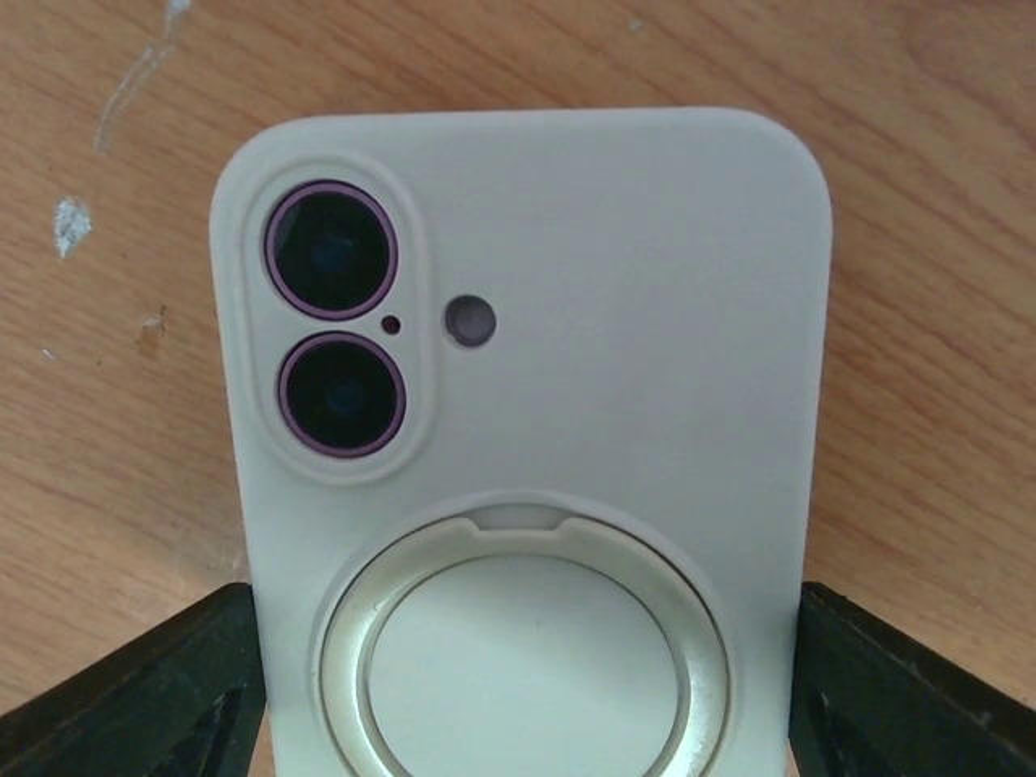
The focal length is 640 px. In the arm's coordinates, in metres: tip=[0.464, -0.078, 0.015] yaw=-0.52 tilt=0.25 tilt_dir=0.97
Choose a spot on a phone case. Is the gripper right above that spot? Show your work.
Phone case: at (544, 583)
Where the gripper would land: (521, 622)
Gap right in the image ≈ 0.003 m
Gap up in the image ≈ 0.010 m
Image right, in the arm's axes = (cos(yaw), sin(yaw)) = (cos(-0.52), sin(-0.52)) = (0.868, -0.497)
Image up, in the arm's axes = (-sin(yaw), cos(yaw)) = (0.497, 0.868)
Move = gap right · image right + gap up · image up = 0.003 · (0.868, -0.497) + 0.010 · (0.497, 0.868) = (0.008, 0.007) m
New position = tip + move = (0.464, -0.078) + (0.008, 0.007) = (0.472, -0.071) m
Distance to move = √(0.008² + 0.007²) = 0.011 m
Lined up (within 0.02 m)? 0.011 < 0.02, so yes
